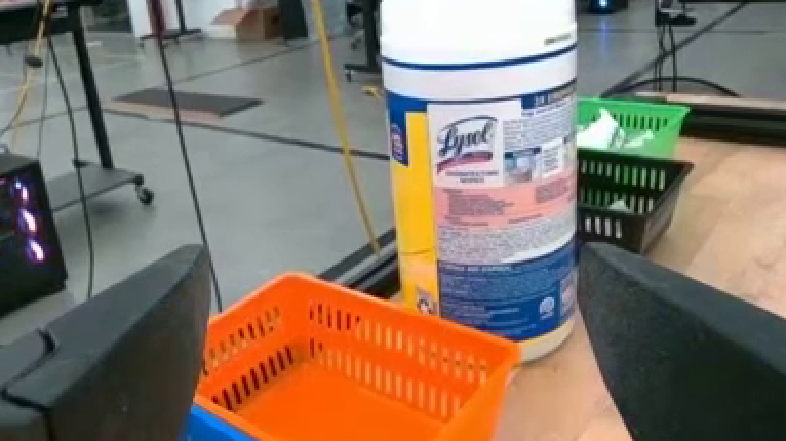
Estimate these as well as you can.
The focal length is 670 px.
How far should the end effector advance along its axis to be level with the orange bin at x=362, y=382 (centimeters)? Roughly is fine.
About 21 centimeters, forward only.

For the tool to point directly at the orange bin, does it move up or down in the camera picture?
Camera frame says down.

